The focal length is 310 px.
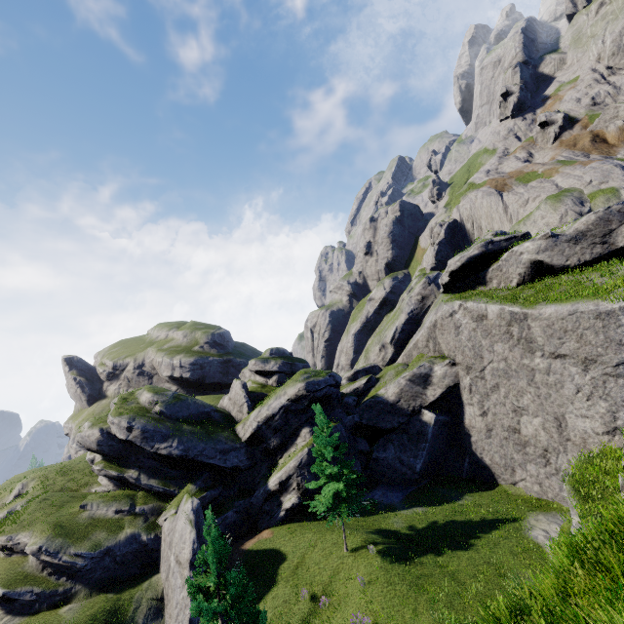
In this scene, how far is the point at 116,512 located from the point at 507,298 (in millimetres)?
41042

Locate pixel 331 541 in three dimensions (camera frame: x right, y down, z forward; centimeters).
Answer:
(158, 1811, 2461)

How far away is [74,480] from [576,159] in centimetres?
8463

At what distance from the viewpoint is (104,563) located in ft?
84.9

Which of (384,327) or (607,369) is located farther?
(384,327)

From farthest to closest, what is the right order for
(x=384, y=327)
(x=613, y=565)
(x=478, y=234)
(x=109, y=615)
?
1. (x=478, y=234)
2. (x=384, y=327)
3. (x=109, y=615)
4. (x=613, y=565)

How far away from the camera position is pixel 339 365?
66562 mm

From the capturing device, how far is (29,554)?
25.5m

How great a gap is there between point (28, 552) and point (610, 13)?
13102cm

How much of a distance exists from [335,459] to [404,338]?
72.1 ft

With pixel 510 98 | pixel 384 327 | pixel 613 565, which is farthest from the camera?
pixel 510 98

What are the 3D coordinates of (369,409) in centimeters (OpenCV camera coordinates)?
(625, 1063, 3419)

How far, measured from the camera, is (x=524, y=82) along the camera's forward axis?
77.0 metres

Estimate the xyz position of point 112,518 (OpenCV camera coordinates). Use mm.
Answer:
(-18233, 18857, 28531)

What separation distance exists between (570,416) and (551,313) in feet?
24.6

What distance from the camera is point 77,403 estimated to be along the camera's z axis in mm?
63188

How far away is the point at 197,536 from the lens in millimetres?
23656

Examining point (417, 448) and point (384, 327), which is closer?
point (417, 448)

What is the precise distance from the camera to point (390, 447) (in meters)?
34.0

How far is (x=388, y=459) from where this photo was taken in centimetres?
3372

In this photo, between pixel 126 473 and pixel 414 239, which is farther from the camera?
pixel 414 239

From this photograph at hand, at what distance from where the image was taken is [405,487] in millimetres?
32531

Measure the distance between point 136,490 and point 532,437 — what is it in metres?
37.5
